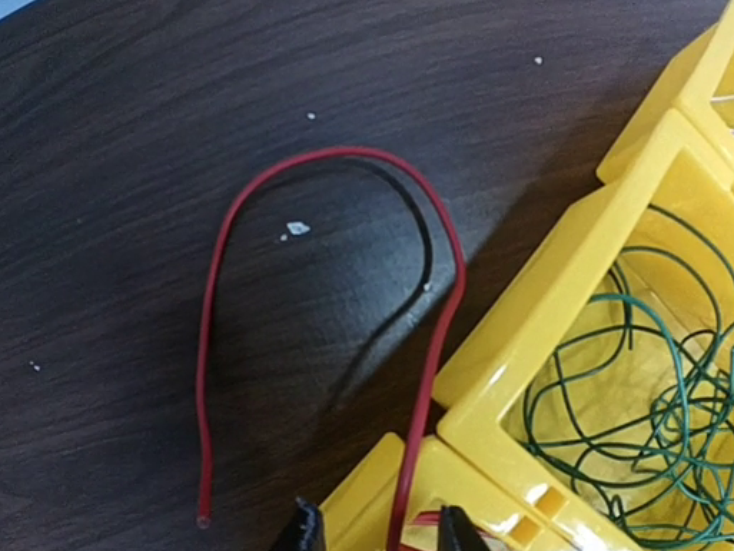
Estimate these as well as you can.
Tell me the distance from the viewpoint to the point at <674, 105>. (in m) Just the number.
0.123
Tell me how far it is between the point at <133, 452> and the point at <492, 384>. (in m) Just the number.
0.145
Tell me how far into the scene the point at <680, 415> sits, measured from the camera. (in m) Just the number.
0.186
